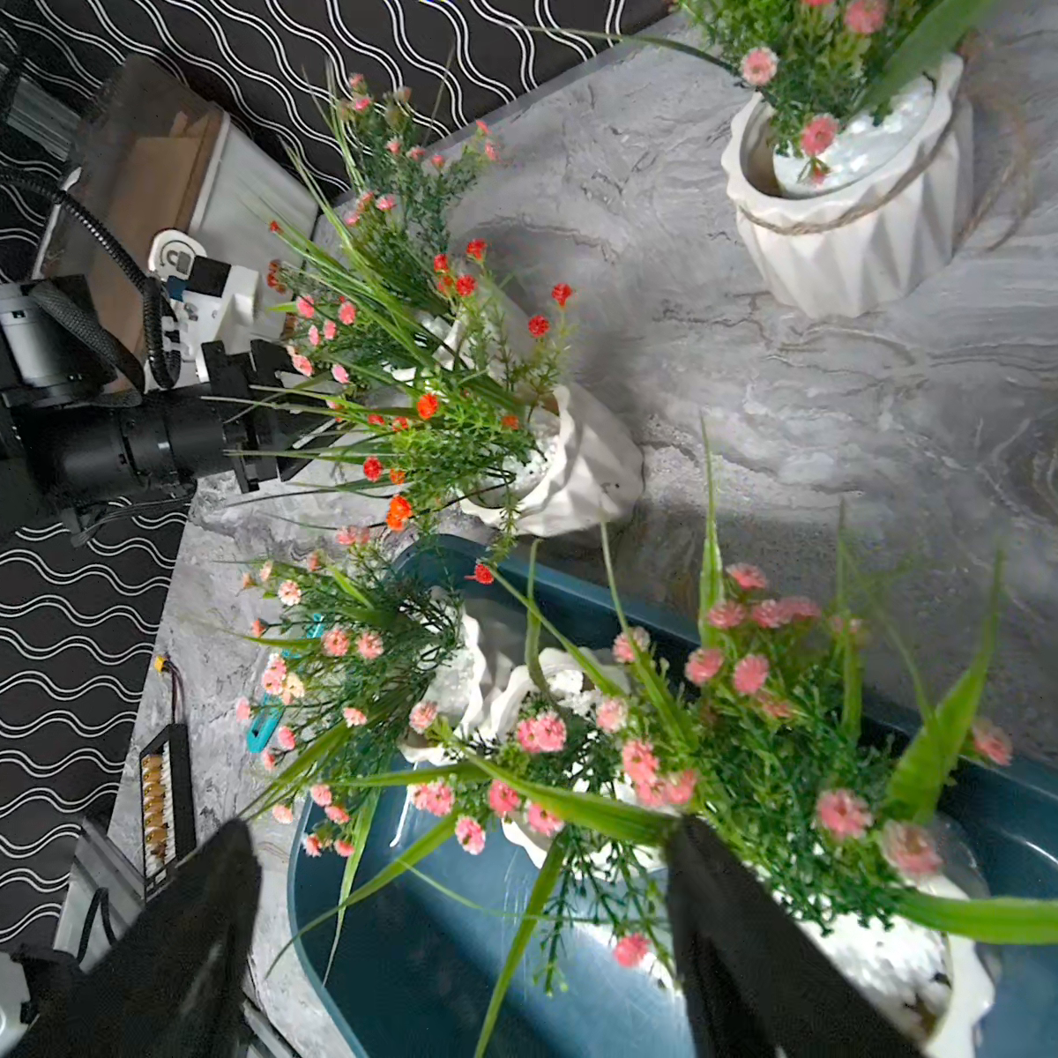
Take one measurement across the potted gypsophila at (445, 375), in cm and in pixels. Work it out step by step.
Real size ~ 26.4 cm
Endpoints: (334, 111), (513, 538)
Apparent size = sqrt((513 - 334)**2 + (538 - 111)**2) = 463 px
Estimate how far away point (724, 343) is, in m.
0.337
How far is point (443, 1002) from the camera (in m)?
0.332
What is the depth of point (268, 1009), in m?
0.438
